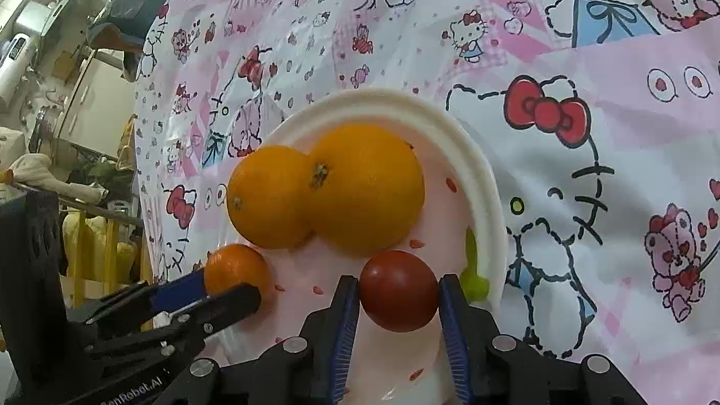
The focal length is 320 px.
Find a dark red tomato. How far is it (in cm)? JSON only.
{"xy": [397, 286], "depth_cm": 11.1}
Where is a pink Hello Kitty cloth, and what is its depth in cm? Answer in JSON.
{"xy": [617, 25], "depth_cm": 11.5}
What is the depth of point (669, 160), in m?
0.094
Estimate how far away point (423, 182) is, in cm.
15.2
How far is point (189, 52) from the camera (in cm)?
34.1
